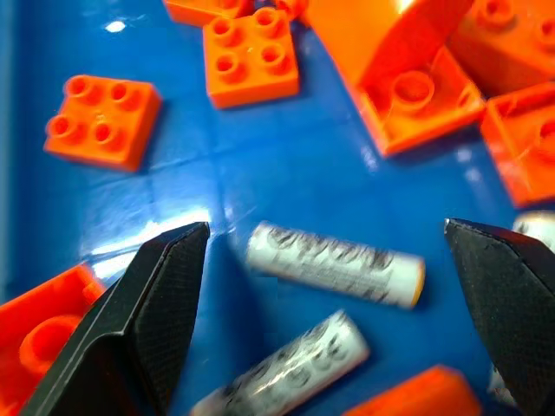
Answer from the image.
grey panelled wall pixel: not in this picture
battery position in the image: (334, 263)
